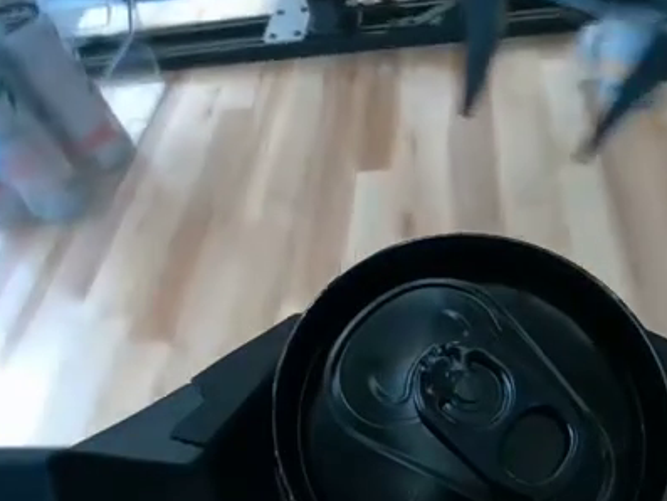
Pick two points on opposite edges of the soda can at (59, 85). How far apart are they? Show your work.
Real size ≈ 4.8 cm
Edges: (39, 102), (81, 68)
Size in pixels = √((81 − 39)² + (102 − 68)²) = 54 px
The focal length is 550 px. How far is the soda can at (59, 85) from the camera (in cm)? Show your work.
Depth = focal length × real size / size in pixels = 550 × 4.8 / 54 = 48.9 cm
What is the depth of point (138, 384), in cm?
40.6
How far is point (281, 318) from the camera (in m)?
0.426
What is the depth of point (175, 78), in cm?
66.2
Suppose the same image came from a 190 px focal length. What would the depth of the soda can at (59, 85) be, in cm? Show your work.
Depth = focal length × real size / size in pixels = 190 × 4.8 / 54 = 16.9 cm
